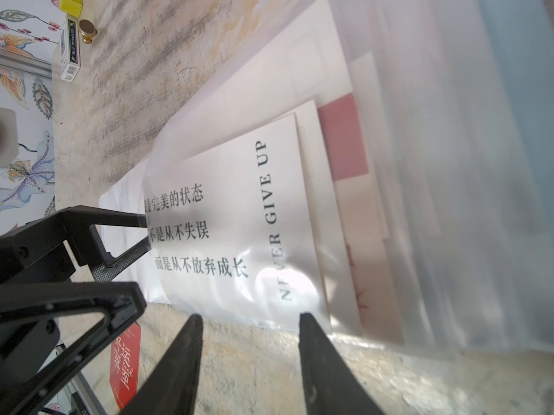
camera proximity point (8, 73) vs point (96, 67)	Point (96, 67)
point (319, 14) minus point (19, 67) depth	-17.1in
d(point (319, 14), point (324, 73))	0.9in
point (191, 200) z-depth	5.6in
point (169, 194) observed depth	6.1in
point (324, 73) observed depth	3.8in
